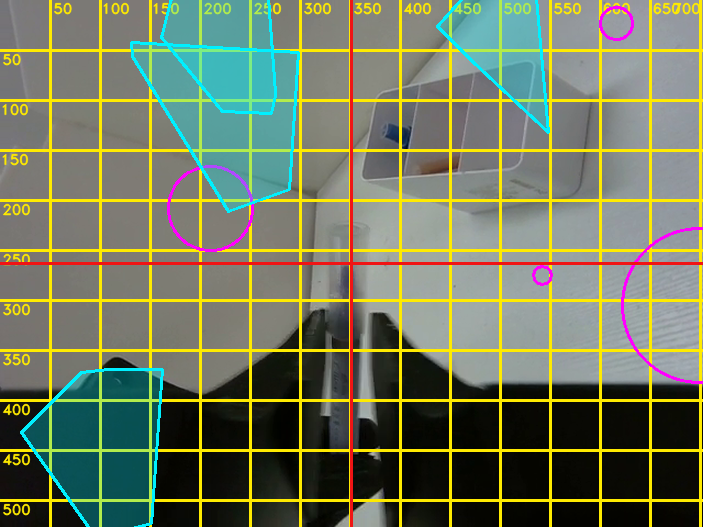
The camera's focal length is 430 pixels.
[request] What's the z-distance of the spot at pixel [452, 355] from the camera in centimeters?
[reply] 45.3 cm
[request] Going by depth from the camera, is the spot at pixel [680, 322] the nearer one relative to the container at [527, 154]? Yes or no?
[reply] Yes
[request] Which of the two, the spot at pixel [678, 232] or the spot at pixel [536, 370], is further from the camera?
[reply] The spot at pixel [536, 370]
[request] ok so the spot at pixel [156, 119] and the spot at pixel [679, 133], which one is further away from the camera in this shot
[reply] The spot at pixel [156, 119]
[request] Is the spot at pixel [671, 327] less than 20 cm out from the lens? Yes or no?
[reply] No
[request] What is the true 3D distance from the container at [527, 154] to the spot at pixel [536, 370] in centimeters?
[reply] 17.5 cm
